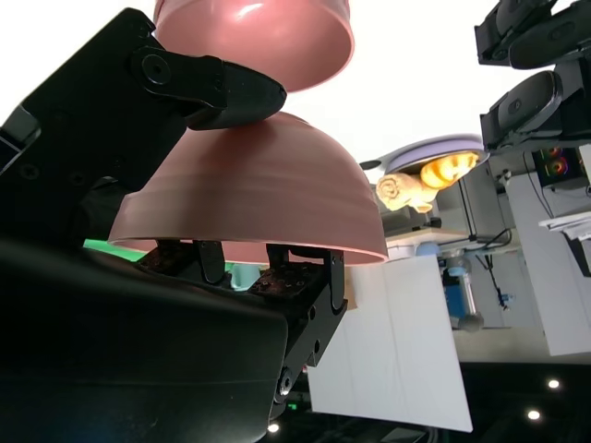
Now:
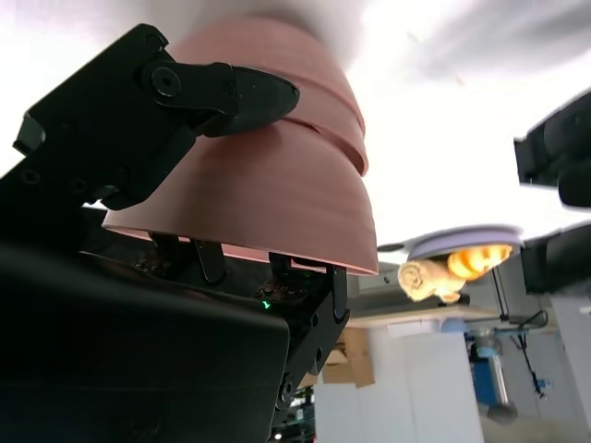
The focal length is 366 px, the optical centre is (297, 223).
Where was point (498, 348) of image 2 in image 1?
[467, 267]
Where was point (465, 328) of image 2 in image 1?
[438, 250]
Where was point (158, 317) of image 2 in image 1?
on the gripper
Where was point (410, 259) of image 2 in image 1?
[387, 173]
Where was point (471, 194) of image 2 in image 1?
[440, 101]
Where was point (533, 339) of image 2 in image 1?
[498, 259]
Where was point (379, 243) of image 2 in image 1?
[357, 161]
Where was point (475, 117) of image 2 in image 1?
[442, 17]
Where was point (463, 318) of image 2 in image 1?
[435, 241]
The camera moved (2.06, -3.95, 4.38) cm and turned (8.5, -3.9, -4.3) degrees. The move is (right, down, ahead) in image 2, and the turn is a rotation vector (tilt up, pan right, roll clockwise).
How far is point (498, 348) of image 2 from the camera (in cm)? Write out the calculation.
Same point in image 1: (467, 267)
Lens distortion: small
Corrected for the turn = (467, 267) rotated by (-8.5, 3.9, 4.3) degrees = (498, 341)
Shift in y = 341 - 348 = -7 px, too small to triangulate
Depth by eye: about 204.0 cm
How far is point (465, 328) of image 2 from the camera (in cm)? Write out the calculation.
Same point in image 1: (438, 250)
Lens distortion: small
Corrected for the turn = (438, 250) rotated by (-8.5, 3.9, 4.3) degrees = (467, 319)
Shift in y = 319 - 328 = -9 px, too small to triangulate
Depth by eye: about 182.8 cm
